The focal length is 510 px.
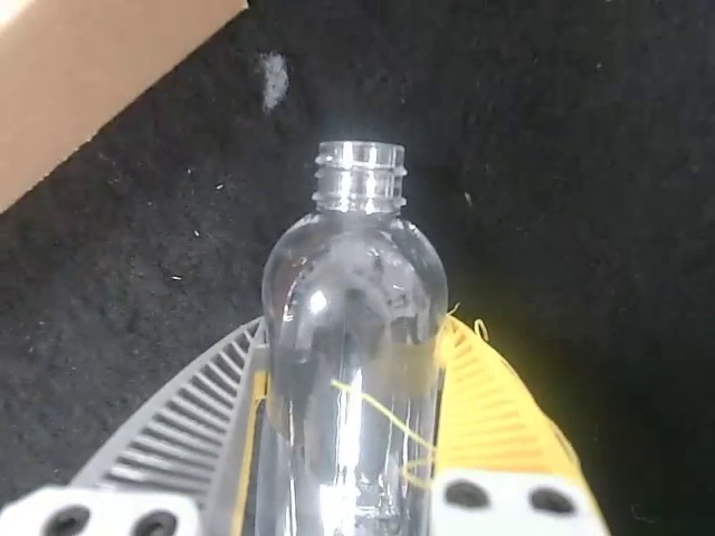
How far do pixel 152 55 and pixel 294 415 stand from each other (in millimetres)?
93

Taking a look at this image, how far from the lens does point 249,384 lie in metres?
0.10

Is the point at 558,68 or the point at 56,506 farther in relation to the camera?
the point at 558,68

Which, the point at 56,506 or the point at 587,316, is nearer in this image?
the point at 56,506

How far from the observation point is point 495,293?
136 mm

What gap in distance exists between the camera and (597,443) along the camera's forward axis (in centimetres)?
13.8

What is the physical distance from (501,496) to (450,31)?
0.11m

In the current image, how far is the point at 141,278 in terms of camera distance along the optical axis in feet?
0.48

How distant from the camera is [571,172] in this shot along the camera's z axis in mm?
131

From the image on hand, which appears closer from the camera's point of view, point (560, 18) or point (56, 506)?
point (56, 506)

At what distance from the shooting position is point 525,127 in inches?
5.13

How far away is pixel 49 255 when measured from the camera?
0.489ft

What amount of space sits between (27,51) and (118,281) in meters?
0.07

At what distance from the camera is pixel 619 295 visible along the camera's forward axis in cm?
13.3

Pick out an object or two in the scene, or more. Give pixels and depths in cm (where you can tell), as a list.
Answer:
- cardboard box (89, 77): 11.6 cm
- clear bottle (359, 251)

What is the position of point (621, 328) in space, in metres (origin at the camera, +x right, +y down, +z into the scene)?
(0.073, 0.018, 0.134)

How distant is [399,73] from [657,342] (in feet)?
0.32

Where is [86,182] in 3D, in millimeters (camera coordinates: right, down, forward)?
(-73, -22, 145)
